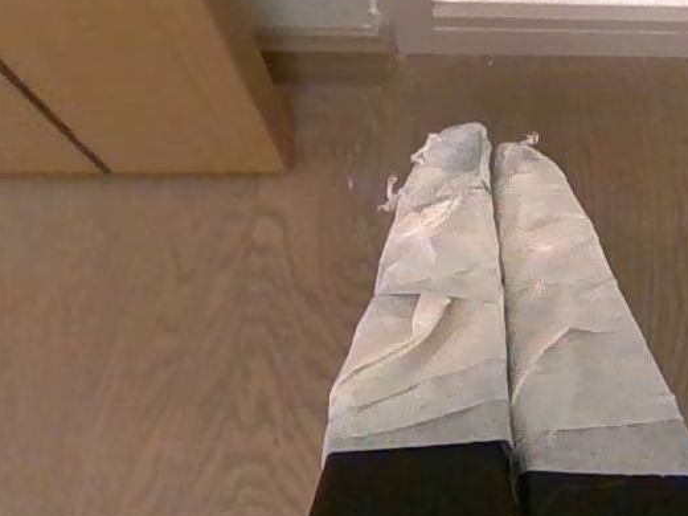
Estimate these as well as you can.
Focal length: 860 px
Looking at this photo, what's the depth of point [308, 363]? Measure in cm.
74.4
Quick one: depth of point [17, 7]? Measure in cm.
52.2
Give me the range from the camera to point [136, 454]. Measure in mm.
736
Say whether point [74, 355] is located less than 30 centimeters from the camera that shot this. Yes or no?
No.
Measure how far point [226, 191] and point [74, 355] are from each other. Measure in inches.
7.6
